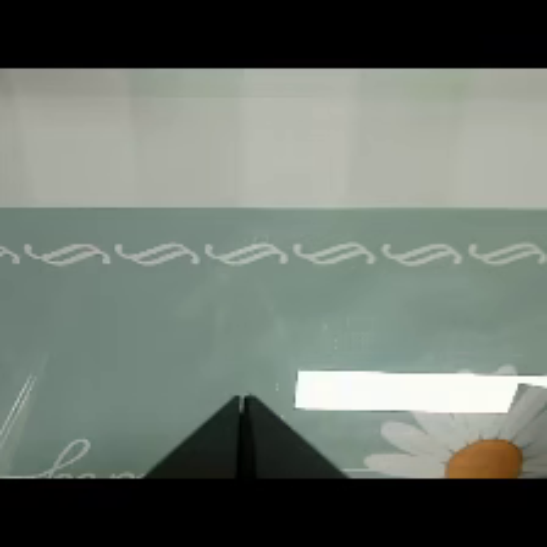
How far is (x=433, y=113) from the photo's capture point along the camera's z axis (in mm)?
215

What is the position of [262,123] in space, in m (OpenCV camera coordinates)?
(0.010, -0.069, 0.214)

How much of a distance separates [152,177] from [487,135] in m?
0.133

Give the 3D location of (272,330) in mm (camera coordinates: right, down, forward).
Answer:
(16, 13, 259)

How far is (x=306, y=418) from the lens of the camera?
284mm

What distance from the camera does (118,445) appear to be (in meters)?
0.288

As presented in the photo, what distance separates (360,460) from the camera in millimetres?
300

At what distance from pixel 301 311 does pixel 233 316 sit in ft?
0.102

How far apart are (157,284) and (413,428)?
0.501 feet

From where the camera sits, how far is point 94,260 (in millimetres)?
238

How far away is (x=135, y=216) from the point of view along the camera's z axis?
0.229 m

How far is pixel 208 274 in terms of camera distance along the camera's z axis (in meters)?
0.244

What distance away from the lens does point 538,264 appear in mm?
249

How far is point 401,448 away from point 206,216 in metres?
0.164

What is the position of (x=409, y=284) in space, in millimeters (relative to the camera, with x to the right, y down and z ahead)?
(77, -9, 250)

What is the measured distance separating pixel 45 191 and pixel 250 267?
0.293ft

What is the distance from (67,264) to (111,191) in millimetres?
39

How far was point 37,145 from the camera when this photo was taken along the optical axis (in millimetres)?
214
